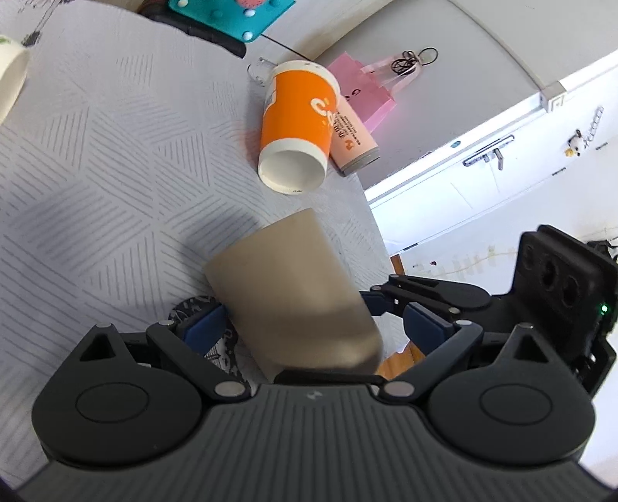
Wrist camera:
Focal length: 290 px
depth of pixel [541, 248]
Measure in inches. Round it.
5 in
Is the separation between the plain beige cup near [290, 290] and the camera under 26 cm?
yep
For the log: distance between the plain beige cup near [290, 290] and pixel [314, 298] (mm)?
13 mm
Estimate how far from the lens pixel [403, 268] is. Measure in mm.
1867 mm
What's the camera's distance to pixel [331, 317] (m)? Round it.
0.14 m
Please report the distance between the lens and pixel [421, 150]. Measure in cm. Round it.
81 cm
